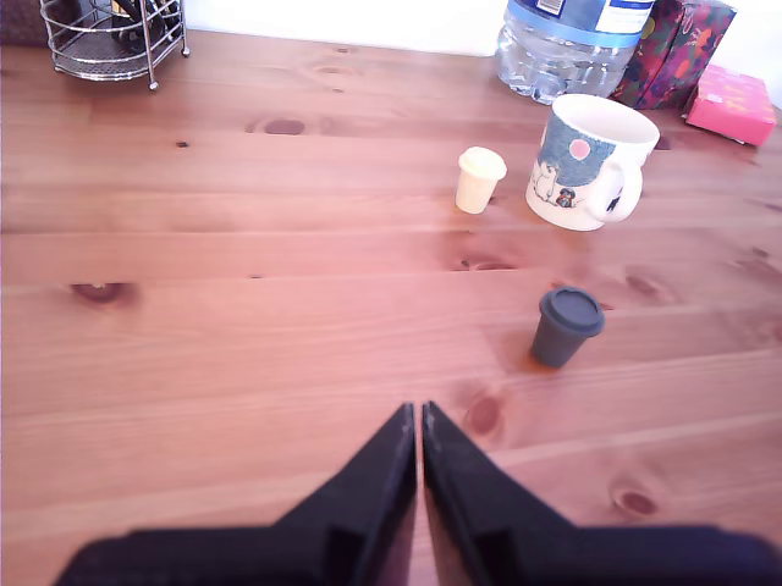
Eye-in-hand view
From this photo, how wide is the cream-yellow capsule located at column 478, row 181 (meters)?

roughly 0.030 m

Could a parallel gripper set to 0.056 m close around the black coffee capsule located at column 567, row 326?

yes

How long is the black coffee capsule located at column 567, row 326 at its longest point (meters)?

roughly 0.048 m

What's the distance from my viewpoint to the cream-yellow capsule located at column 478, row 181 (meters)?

roughly 0.409 m

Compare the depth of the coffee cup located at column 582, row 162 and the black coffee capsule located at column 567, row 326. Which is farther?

the coffee cup

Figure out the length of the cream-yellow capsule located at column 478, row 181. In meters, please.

roughly 0.046 m

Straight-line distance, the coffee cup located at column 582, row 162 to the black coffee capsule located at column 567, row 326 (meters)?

roughly 0.168 m

